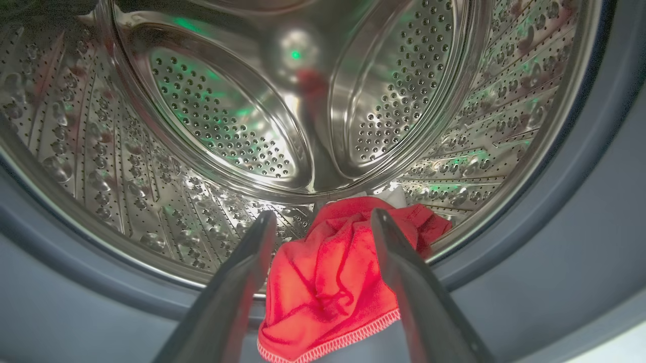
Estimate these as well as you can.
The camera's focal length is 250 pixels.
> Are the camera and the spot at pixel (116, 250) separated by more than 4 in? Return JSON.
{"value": true}
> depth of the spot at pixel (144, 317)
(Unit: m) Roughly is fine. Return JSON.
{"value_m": 0.16}
